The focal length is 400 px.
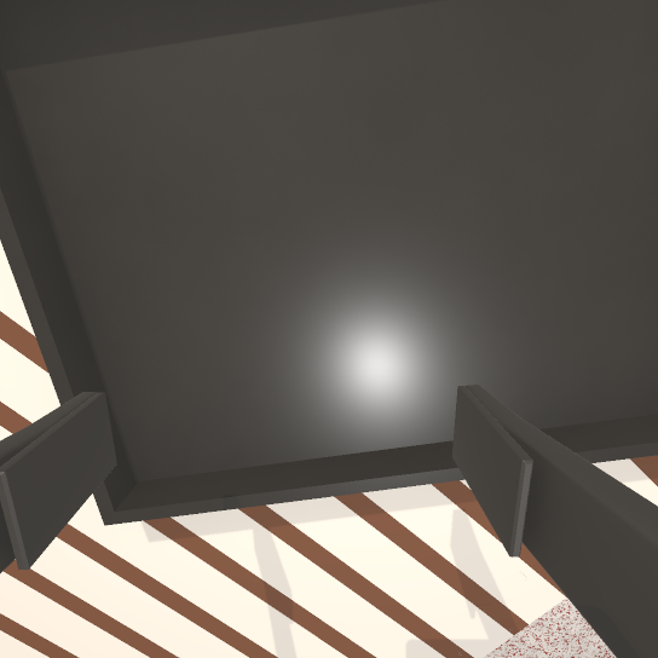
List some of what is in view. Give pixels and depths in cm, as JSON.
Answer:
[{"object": "tray", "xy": [333, 226], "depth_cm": 17.0}]

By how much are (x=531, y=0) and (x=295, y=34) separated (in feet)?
0.292

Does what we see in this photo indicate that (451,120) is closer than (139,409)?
Yes

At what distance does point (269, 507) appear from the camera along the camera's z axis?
0.213 metres

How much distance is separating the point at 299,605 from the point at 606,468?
188 mm

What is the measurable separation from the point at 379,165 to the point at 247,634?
0.892 ft

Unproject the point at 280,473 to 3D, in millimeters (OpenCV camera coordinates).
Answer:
(-24, 71, 194)

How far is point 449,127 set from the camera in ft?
0.526

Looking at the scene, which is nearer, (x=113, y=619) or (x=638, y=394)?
(x=638, y=394)

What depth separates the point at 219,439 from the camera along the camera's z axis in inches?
7.78

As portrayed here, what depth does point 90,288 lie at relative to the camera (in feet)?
0.576

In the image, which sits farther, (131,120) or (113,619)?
(113,619)

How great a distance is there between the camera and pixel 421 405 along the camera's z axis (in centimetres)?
19.4

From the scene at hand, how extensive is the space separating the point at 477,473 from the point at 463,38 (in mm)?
157

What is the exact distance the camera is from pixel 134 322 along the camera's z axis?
0.180 m

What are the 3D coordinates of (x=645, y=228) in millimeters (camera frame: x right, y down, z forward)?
(137, -44, 173)

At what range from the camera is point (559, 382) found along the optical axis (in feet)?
0.631

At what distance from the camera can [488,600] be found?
0.768ft
